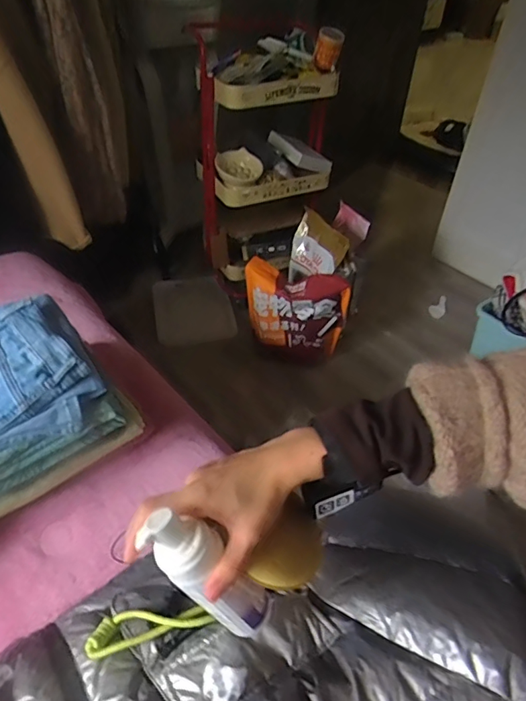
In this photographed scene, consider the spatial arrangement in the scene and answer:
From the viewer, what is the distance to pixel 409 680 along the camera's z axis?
0.436 metres

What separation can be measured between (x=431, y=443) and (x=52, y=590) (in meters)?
0.513

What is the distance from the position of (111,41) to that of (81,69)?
0.389ft

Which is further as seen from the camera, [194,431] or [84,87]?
[84,87]

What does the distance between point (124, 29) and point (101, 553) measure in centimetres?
127.8

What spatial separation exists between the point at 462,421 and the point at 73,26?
122.0 centimetres

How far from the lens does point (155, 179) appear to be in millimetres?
1788

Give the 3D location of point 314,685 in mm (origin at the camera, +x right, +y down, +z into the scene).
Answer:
(45, 296, 430)

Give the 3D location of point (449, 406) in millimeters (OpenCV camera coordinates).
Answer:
(143, 43, 375)

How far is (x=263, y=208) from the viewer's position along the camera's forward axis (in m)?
1.605

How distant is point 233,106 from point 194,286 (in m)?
0.661

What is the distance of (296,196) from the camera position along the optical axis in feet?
5.300

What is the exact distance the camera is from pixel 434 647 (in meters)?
0.457

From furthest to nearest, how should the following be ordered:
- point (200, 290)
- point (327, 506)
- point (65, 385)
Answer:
point (200, 290)
point (65, 385)
point (327, 506)

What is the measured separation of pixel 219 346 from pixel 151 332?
23.7 centimetres

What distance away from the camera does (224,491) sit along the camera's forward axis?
378 mm

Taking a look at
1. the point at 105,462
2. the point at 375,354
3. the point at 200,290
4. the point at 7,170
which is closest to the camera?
the point at 105,462

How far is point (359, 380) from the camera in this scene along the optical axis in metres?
1.548

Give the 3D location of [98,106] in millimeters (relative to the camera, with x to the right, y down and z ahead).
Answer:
(-414, -613, 1224)

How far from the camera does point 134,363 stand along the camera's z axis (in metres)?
0.917

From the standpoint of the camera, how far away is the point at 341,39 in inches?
53.89

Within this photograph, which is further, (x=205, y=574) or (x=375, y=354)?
(x=375, y=354)

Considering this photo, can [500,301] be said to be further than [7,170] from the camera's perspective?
Yes
